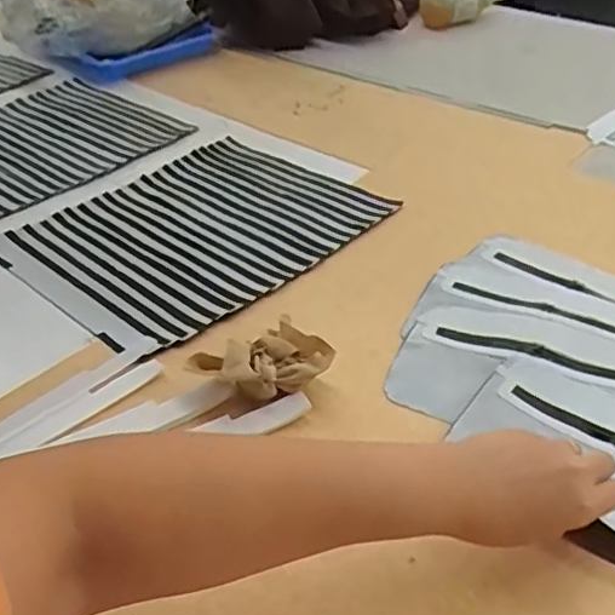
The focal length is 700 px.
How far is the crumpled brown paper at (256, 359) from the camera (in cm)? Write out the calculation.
Endpoints: (188, 363), (334, 352)
Actual span ~ 11.3 cm
Span in pixels = sqrt((334 - 188)**2 + (363 - 352)**2) = 146 px
Depth = focal length * actual span / span in pixels = 700 * 11.3 / 146 = 54.2 cm
